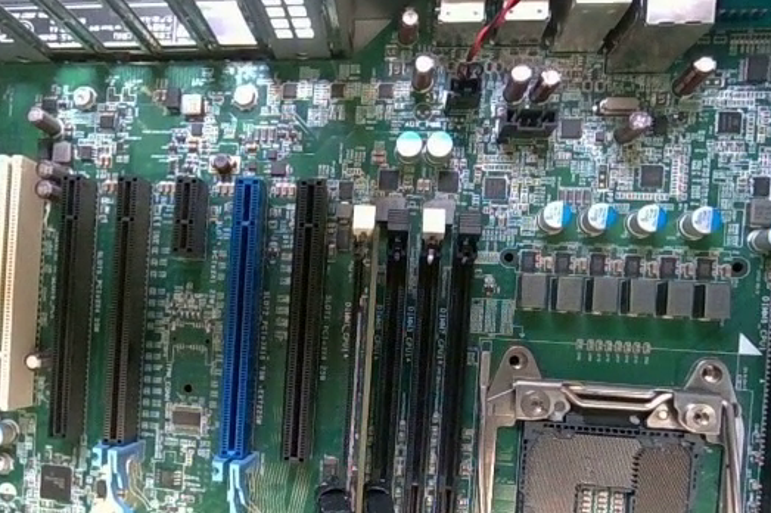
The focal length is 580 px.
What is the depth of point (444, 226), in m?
0.167
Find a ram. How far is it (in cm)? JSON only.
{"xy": [356, 364], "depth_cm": 18.7}
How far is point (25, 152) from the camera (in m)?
0.207
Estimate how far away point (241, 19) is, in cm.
17.4
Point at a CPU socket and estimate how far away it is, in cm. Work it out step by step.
Location: (602, 494)
Opposite edges: (477, 481), (741, 495)
Size in pixels = √((741 - 477)² + (495 - 481)²) = 264 px
Physical size ≈ 7.7 cm
Depth = focal length · physical size / size in pixels = 580 · 7.7 / 264 = 16.9 cm
